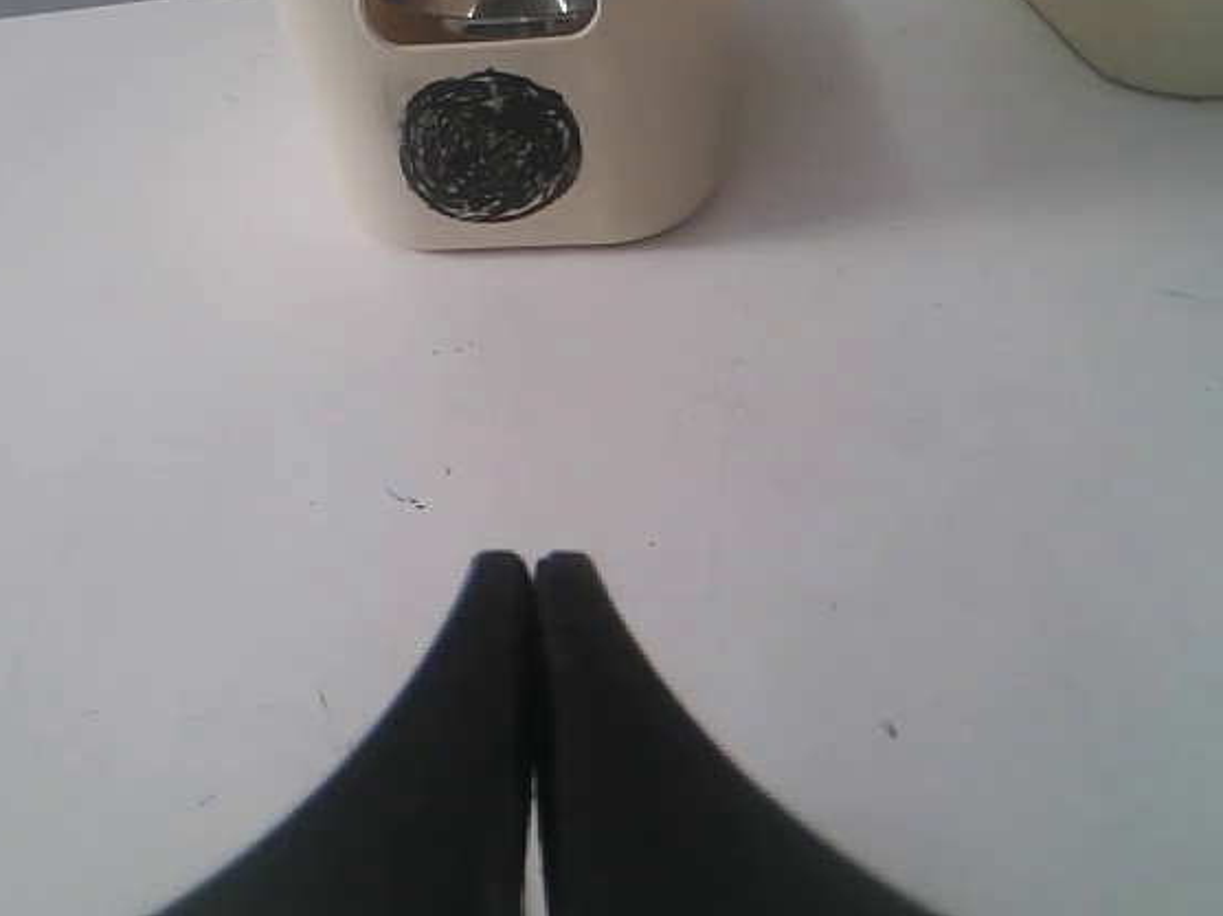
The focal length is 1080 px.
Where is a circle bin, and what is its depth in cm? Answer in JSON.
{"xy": [512, 49], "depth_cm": 36.3}
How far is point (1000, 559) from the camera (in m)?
0.291
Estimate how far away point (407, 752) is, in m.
0.078
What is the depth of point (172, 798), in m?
0.262
